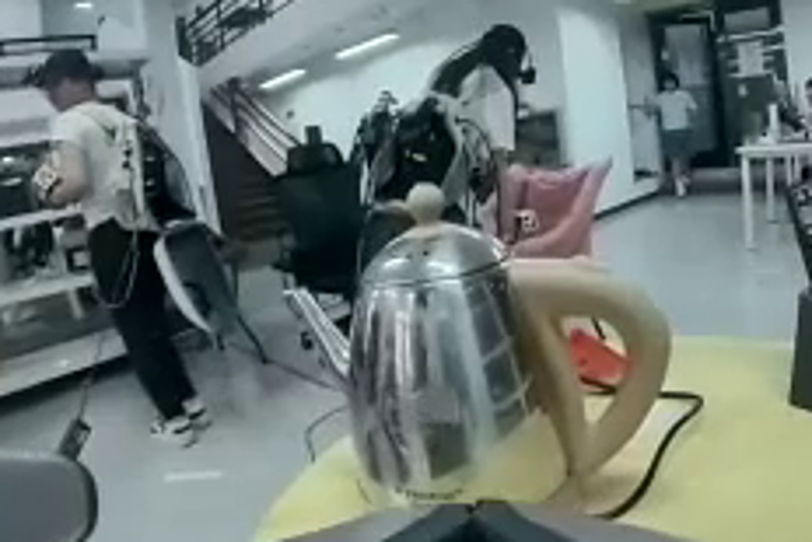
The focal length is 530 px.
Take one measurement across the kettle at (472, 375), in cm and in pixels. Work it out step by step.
Physical size ≈ 18.7 cm
Opposite edges: (354, 317), (617, 448)
Size in the image = √((617 − 354)² + (448 − 317)²) = 294 px
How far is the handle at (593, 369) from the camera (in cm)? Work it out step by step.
Physical size ≈ 7.8 cm
Opposite edges: (544, 380), (670, 353)
Size in the image = √((670 − 544)² + (380 − 353)²) = 129 px
Depth = focal length × physical size / size in the image = 530 × 7.8 / 129 = 32.0 cm
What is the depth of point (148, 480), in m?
1.674
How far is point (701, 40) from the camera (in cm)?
503.7
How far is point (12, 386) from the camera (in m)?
2.387
